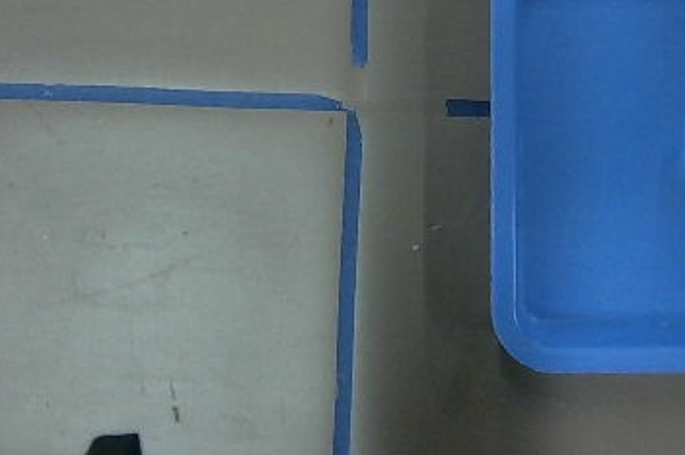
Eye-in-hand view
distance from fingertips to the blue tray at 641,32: 45 cm.
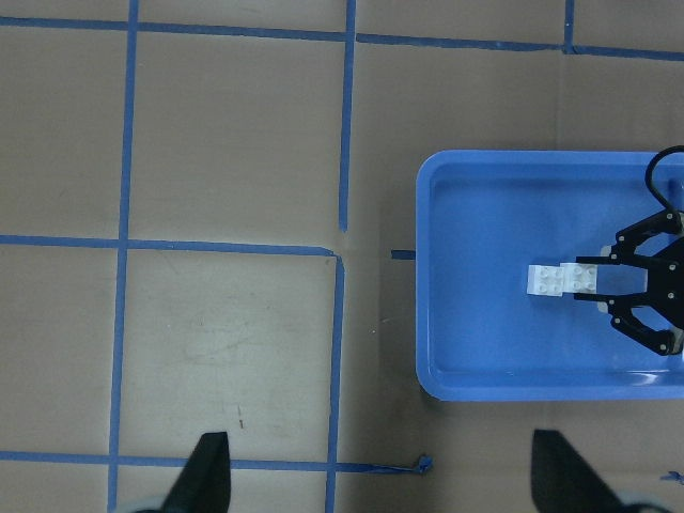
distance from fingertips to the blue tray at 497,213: 44 cm.
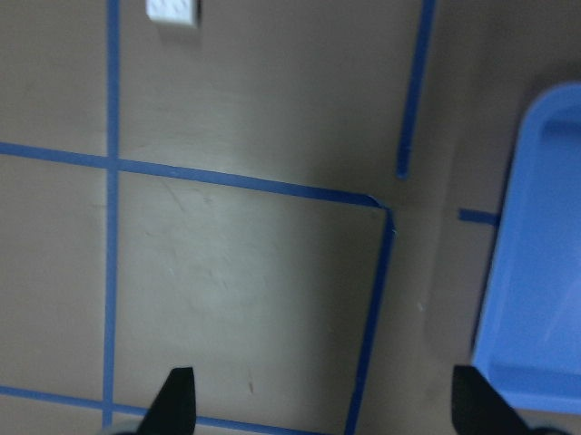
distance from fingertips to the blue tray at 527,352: 32 cm.
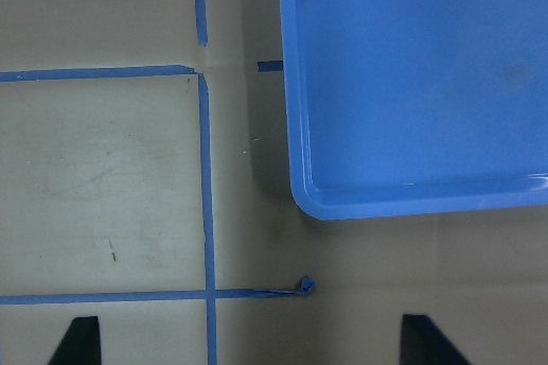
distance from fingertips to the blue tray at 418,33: 42 cm.
